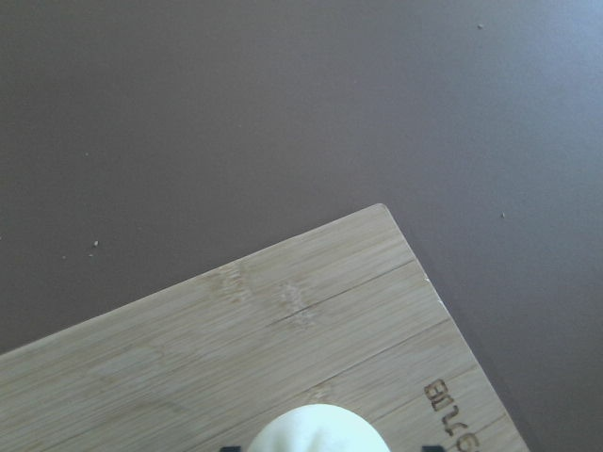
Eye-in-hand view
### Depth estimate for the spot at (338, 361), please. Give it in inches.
Approximately 7.3 inches.

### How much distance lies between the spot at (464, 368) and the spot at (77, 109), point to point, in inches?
Approximately 9.3 inches.

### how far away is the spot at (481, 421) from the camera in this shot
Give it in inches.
Approximately 7.2 inches.

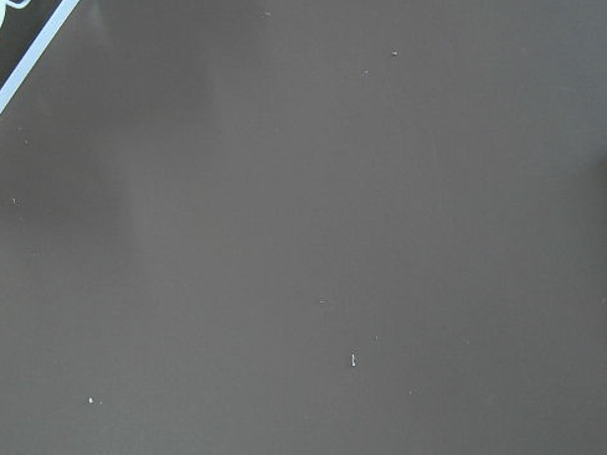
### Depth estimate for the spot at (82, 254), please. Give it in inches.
Approximately 15.8 inches.

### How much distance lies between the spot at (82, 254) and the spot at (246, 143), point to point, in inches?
Approximately 5.5 inches.

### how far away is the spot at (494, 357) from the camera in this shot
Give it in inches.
Approximately 15.0 inches.

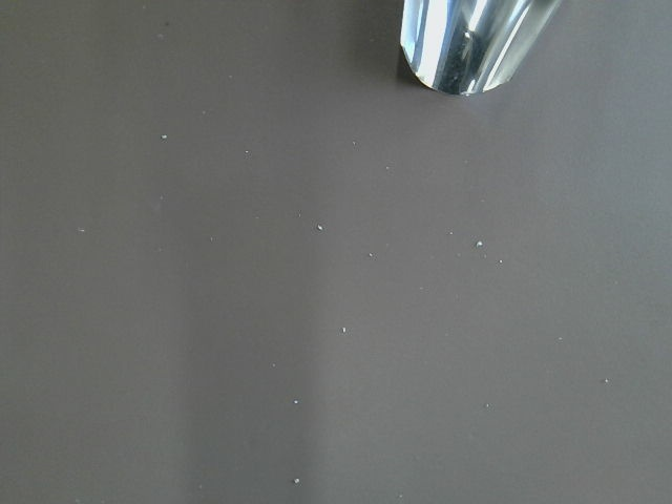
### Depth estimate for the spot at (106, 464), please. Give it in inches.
Approximately 13.6 inches.

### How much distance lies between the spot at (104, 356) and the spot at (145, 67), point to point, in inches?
Approximately 7.8 inches.

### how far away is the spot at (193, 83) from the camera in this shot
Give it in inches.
Approximately 12.4 inches.

